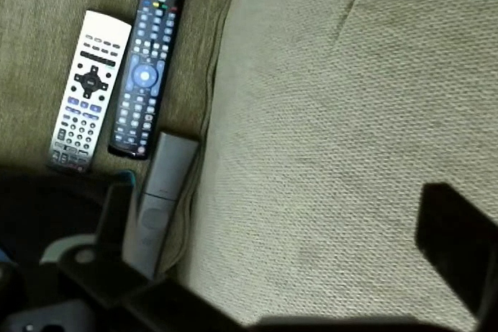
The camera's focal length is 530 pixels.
Horizontal centring requires the silver-faced Panasonic remote seen at (x=101, y=49) to move toward the right.
As the camera sees it, getting the black remote seen at (x=152, y=38) to the silver-faced Panasonic remote seen at (x=101, y=49) takes a move of 5.6 cm left, 1.1 cm down and 0.5 cm forward.
